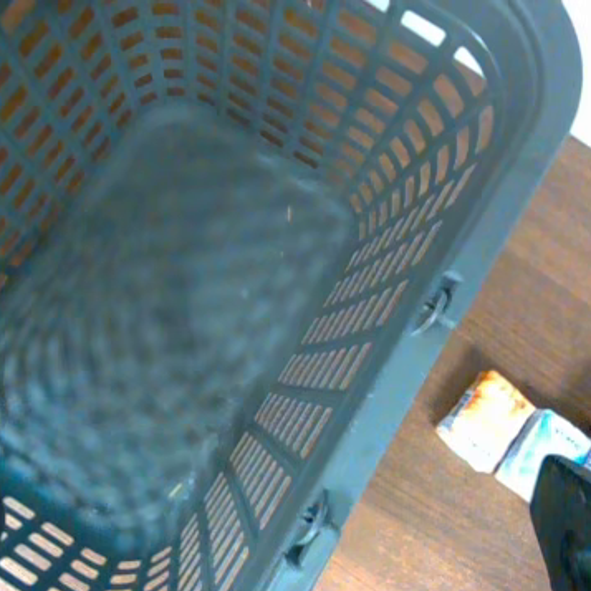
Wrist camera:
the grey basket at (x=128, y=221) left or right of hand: left
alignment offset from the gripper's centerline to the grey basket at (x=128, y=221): left: 12.6 centimetres, down: 7.4 centimetres
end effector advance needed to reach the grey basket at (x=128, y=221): 38.4 centimetres
